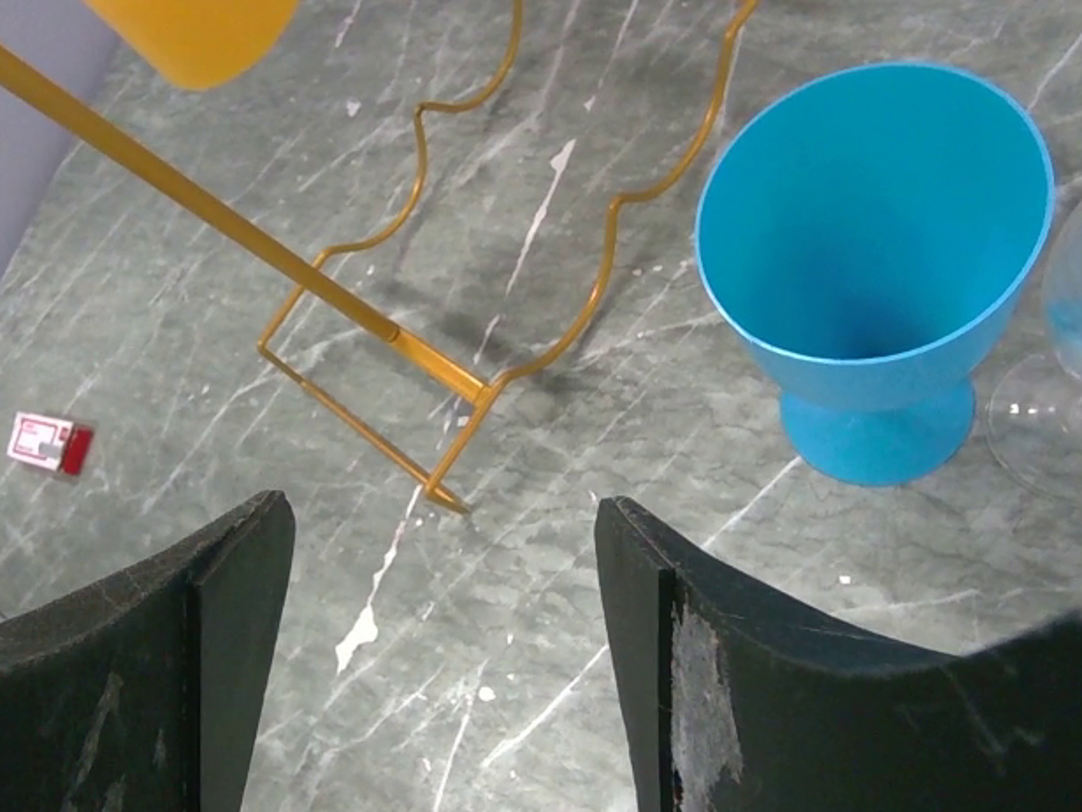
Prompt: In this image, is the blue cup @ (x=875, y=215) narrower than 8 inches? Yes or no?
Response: Yes

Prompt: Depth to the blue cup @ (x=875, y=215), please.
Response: Roughly 9.5 inches

